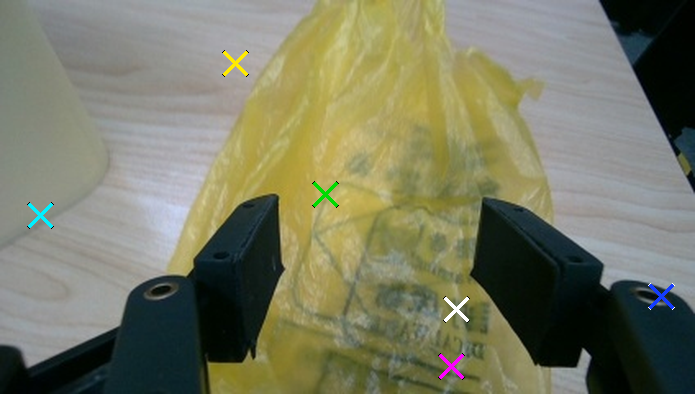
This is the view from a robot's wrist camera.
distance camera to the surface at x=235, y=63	22.4 cm
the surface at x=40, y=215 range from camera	14.6 cm
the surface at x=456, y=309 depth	14.3 cm
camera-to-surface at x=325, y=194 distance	16.9 cm
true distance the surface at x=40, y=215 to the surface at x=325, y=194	12.0 cm
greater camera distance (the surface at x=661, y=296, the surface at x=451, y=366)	the surface at x=451, y=366
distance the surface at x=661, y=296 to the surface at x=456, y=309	8.6 cm
